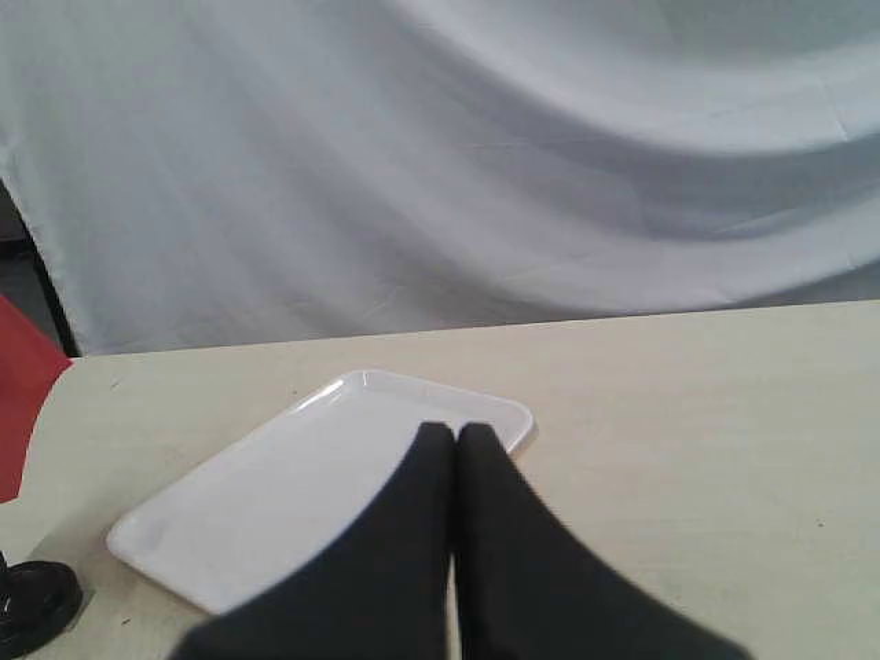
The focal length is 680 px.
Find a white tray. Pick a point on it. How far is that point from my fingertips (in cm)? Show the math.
Where the fingertips would meet: at (447, 493), depth: about 12.0 cm
White tray: at (257, 509), depth: about 46.7 cm
Forward = object depth - fingertip depth = 46.7 - 12.0 = 34.7 cm
Right of the fingertips: about -12.5 cm
Down from the fingertips: about 10.8 cm
Distance = sqrt(forward^2 + right^2 + down^2) = sqrt(34.7^2 + (-12.5)^2 + 10.8^2) = 38.4 cm
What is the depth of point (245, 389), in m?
0.629
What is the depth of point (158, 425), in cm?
58.6
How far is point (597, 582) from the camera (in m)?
0.070
